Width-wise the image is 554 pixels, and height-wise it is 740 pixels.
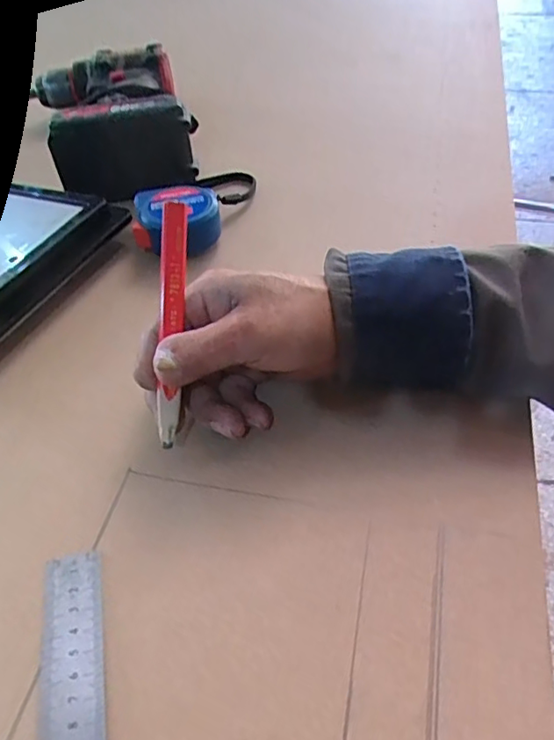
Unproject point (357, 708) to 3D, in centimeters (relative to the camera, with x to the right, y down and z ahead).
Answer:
(3.4, 14.4, 24.5)

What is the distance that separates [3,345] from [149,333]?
15.0cm

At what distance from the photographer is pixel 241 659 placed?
26.1cm

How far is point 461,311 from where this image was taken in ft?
1.013

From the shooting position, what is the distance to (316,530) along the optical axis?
0.300 m

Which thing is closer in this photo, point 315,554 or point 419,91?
point 315,554

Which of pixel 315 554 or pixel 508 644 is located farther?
pixel 315 554

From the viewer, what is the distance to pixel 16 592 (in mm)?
287

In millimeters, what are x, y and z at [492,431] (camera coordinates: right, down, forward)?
(124, 36, 334)

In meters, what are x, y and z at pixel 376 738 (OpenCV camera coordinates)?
(0.041, 0.152, 0.238)

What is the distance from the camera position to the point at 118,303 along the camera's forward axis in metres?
0.425

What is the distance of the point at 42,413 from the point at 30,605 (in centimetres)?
12.2

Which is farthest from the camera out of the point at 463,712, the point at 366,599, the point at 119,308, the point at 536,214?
the point at 536,214

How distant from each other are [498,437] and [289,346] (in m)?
0.134

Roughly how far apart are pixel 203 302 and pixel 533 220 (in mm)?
2233

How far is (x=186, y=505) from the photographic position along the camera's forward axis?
0.313 meters

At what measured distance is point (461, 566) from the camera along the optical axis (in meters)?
0.285

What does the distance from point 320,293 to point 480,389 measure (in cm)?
11.2

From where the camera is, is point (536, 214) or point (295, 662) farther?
point (536, 214)

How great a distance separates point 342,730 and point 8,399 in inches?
10.71

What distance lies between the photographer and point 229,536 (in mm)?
299

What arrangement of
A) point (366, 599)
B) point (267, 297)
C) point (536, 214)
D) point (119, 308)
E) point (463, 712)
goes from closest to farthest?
point (463, 712) < point (366, 599) < point (267, 297) < point (119, 308) < point (536, 214)

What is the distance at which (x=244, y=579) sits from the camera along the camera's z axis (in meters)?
0.285
